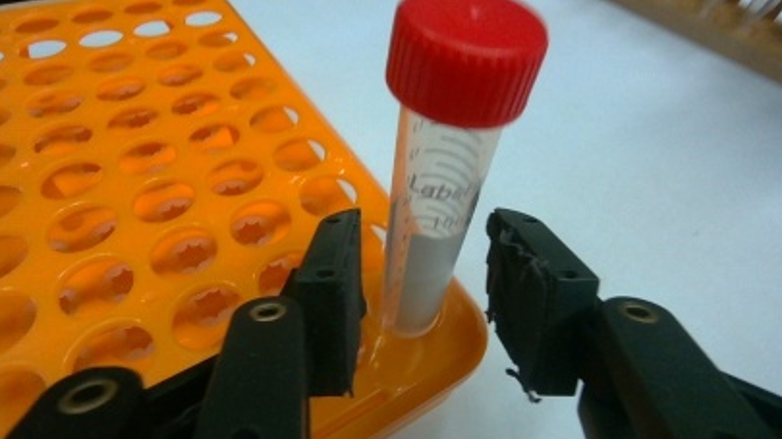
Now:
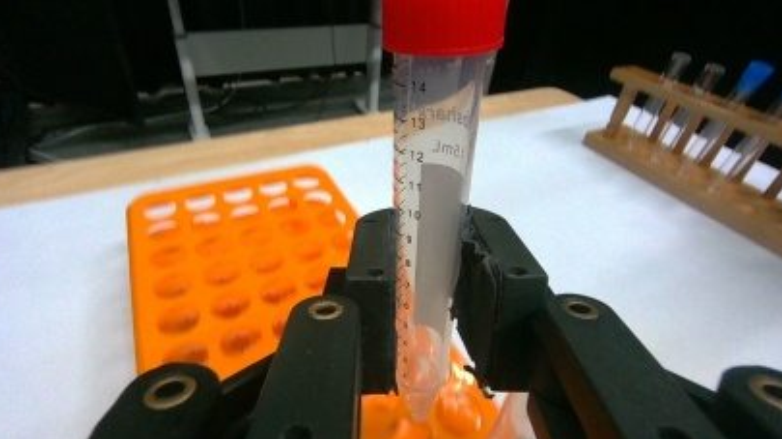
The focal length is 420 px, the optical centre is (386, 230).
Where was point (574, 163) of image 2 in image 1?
[569, 11]
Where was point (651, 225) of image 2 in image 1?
[661, 76]
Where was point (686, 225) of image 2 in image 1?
[704, 74]
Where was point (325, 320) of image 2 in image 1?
on the gripper
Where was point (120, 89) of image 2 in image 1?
out of view
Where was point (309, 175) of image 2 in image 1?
[208, 10]
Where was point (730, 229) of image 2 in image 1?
[760, 76]
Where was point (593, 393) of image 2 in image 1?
on the gripper
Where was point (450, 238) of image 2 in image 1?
moved
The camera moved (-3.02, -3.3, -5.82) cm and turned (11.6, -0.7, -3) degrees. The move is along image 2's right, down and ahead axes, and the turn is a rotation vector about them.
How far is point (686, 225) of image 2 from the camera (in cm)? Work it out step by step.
Match in image 1: (704, 74)
Lens distortion: small
Corrected for the turn = (704, 74) rotated by (-11.6, 0.7, 3) degrees = (702, 180)
Disparity in y = 180 - 225 = -45 px
Pixels from centre = 180 - 230 = -50 px
Depth = (focal length * move down - pixels from centre * move ahead) / disparity = (420 * (-3.3) - (-50) * (-5.82)) / (-45) = (-1386 - 291) / (-45) = -1677 / (-45) = 37.3 cm
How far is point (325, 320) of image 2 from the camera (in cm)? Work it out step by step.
Match in image 1: it moves with the camera, so can't triangulate
Estimated depth ≈ 7.0 cm
